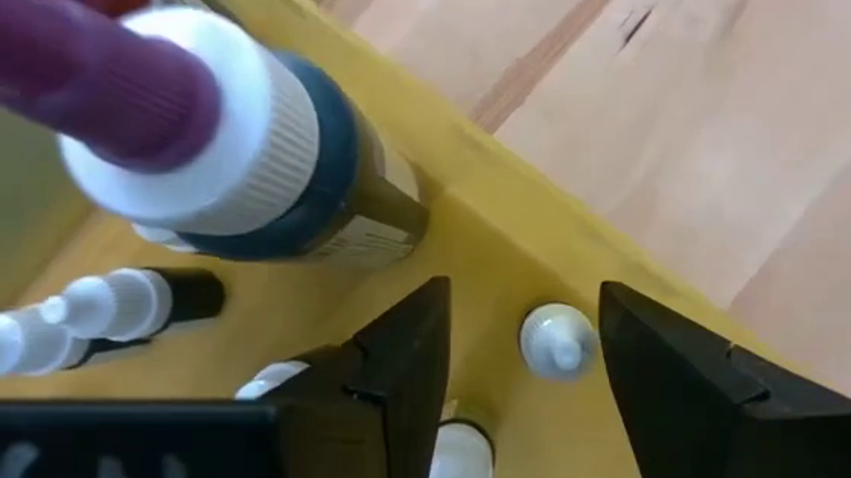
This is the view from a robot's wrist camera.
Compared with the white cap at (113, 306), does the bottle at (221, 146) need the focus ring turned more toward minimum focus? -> Yes.
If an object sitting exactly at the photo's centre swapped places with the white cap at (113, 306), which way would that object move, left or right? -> Left.
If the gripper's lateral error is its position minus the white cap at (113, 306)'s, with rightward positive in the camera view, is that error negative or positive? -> Positive.
